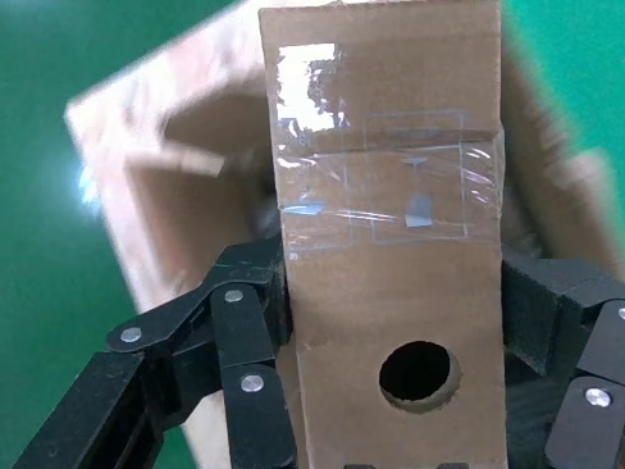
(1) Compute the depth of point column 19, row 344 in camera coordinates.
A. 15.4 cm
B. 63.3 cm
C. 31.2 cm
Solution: B
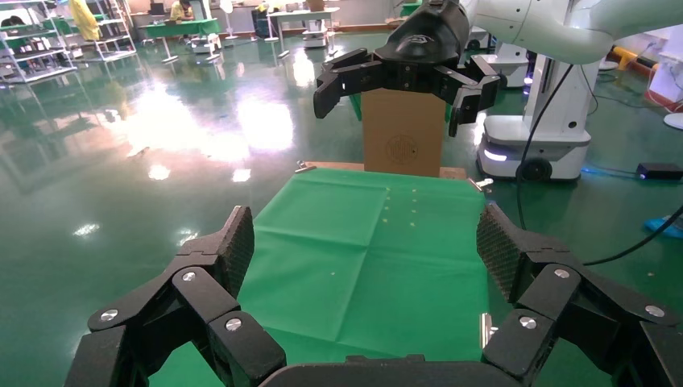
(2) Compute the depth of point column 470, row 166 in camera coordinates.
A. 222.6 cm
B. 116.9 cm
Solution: A
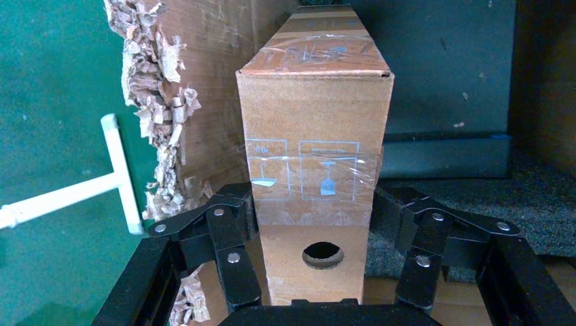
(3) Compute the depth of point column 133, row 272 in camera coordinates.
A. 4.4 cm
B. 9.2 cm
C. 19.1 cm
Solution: B
